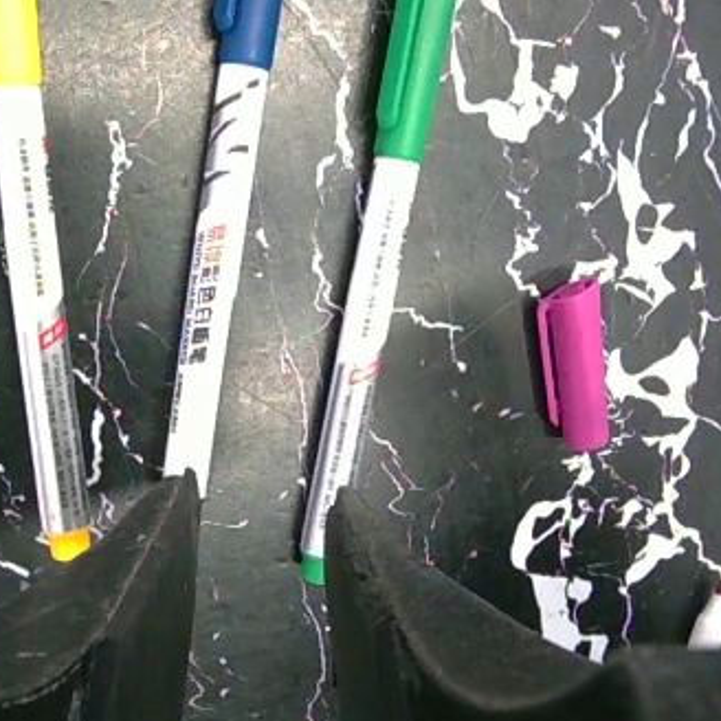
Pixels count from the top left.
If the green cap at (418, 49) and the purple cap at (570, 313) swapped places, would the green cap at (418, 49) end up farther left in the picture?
no
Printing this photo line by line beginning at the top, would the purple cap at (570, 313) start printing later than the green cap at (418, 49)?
yes
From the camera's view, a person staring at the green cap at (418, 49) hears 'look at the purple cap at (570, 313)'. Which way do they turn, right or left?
right
